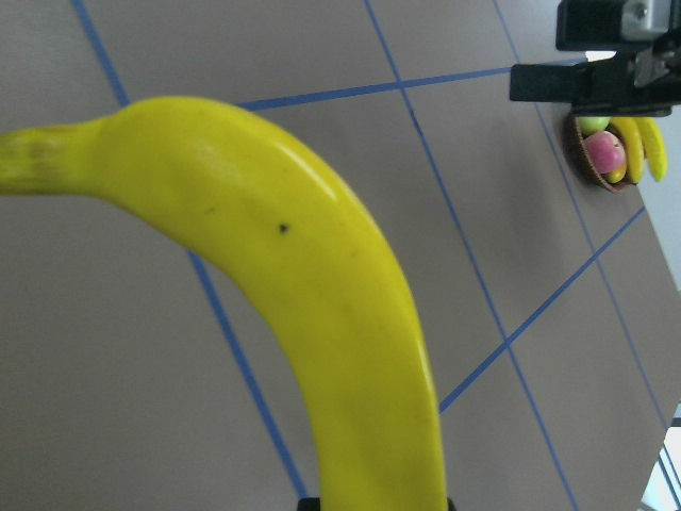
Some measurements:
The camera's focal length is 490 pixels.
Report the depth value at point (359, 242). No need to be exact. Approximately 0.14 m
Between point (178, 70) and point (110, 310), which is at greater depth? Point (178, 70)
Judging from the image, how far is point (359, 242) from point (178, 70)? No need to be exact. Approximately 0.39 m
Q: distance between point (559, 328) and point (597, 463)? No need to be exact. Approximately 0.21 m
